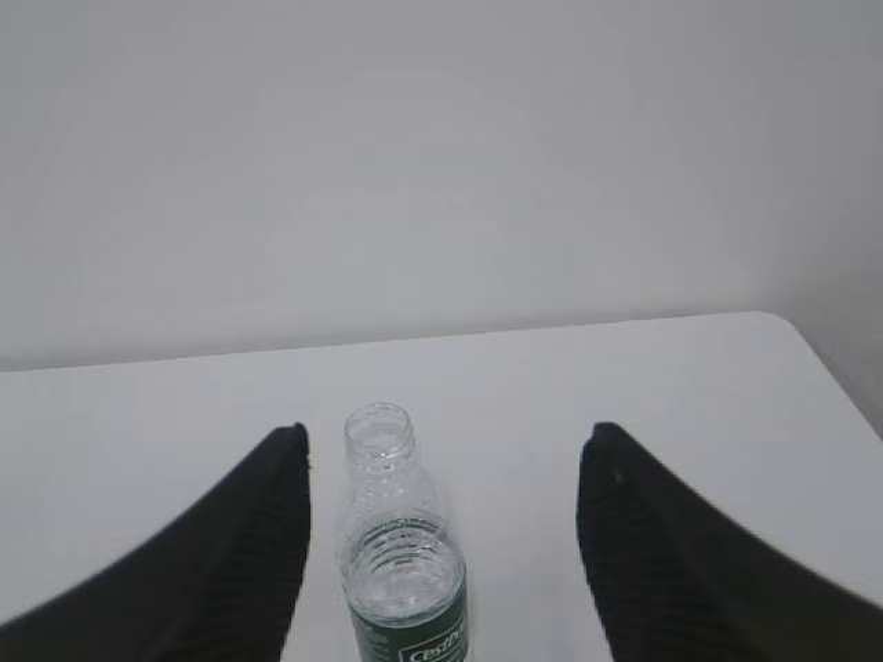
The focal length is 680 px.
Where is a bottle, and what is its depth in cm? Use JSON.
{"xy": [396, 552], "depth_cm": 30.4}
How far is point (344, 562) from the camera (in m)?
0.31
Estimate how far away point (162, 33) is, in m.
0.47
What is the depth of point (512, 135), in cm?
52.2
